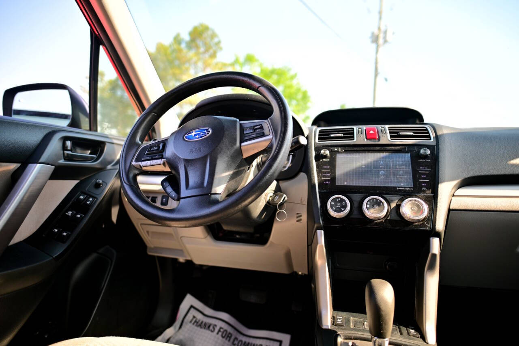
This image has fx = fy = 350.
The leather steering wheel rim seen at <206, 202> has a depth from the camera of 24 in.
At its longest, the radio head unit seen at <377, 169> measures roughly 11 in.
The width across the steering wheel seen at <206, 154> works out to 14 in.
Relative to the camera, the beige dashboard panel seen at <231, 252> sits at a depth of 40 in.
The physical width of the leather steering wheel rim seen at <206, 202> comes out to 13 in.
